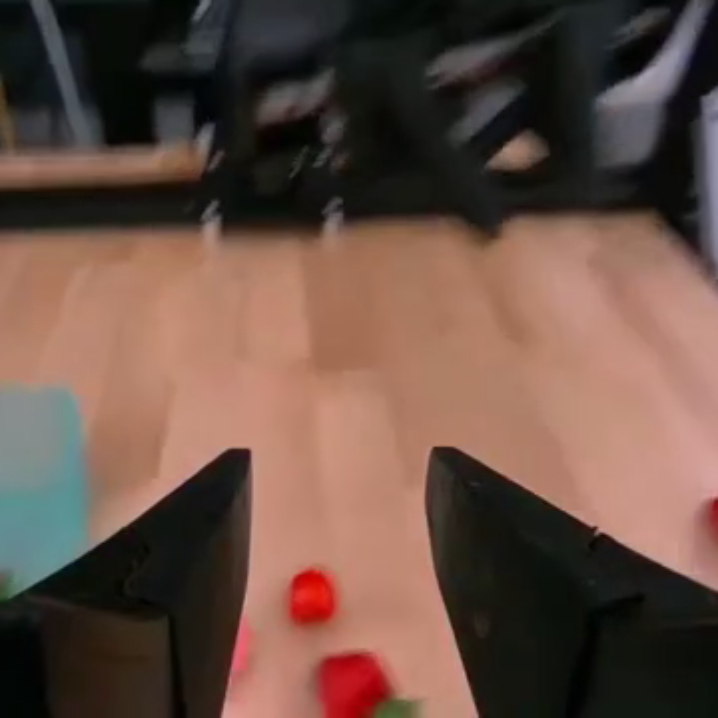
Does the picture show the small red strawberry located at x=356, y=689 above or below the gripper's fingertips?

Below

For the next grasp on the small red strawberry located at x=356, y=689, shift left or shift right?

Right

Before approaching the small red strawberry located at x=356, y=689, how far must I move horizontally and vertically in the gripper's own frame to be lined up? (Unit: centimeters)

1.7 cm to the right / 14.9 cm down

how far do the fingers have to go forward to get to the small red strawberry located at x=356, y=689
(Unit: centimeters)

9.7 cm

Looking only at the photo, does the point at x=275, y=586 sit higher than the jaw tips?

No

